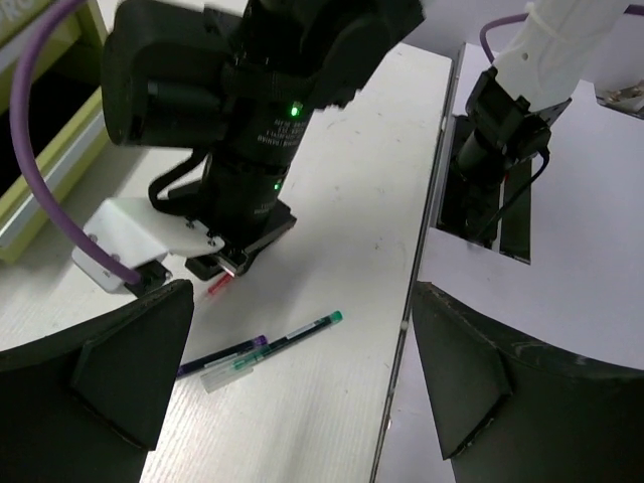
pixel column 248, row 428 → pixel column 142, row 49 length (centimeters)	29
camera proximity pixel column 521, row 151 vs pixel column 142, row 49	pixel column 142, row 49
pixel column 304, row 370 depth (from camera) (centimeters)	36
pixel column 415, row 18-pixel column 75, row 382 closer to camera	pixel column 75, row 382
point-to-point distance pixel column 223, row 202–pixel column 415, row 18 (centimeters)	16
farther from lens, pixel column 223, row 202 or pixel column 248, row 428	pixel column 248, row 428
